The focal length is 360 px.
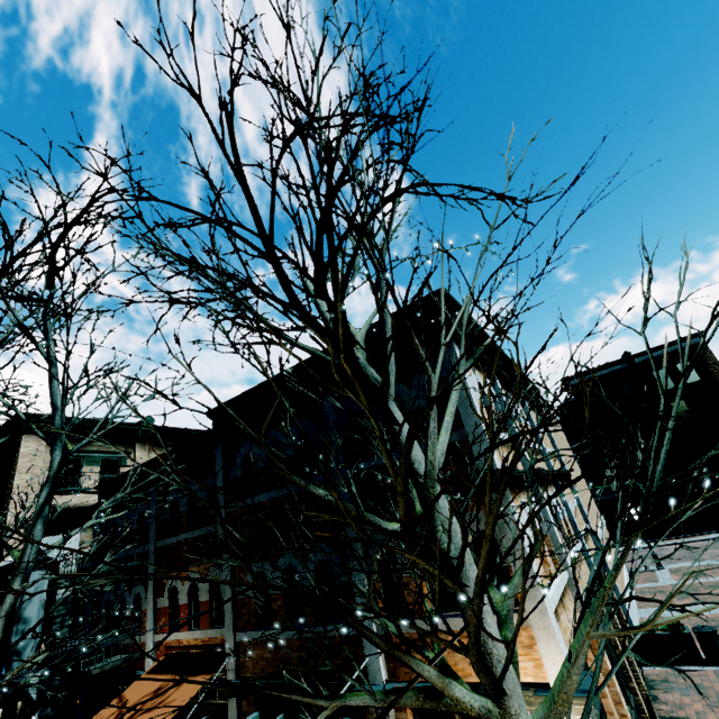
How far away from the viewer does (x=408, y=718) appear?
5891mm

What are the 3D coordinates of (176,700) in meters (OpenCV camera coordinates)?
(-4.04, 7.54, 7.95)

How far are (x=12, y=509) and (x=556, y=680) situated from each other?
2205 cm

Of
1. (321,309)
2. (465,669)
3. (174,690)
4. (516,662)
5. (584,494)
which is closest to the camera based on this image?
(516,662)

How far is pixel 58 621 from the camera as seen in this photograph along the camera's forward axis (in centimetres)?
1218

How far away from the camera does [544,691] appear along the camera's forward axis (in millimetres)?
4816

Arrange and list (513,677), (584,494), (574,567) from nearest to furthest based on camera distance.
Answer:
(574,567)
(513,677)
(584,494)

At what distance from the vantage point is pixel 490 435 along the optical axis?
154 cm

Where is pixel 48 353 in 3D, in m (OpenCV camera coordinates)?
(-7.83, -0.16, 9.06)

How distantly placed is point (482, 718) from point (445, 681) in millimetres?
439

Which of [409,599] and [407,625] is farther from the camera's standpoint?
[409,599]

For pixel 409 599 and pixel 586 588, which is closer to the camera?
pixel 586 588

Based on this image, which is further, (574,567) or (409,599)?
(409,599)

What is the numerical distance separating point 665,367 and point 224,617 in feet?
37.4

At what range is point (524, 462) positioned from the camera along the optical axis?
841 centimetres

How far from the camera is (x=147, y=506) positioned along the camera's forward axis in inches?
496

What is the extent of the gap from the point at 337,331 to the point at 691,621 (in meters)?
20.1

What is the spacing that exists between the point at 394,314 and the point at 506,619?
5.55 meters

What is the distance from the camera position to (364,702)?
7.25 feet

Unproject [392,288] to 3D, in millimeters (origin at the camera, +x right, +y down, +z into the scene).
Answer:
(194, -418, 2105)

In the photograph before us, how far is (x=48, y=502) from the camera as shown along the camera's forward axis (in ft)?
26.0

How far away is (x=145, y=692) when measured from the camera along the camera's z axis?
8789 mm

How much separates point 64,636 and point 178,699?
7.14 meters
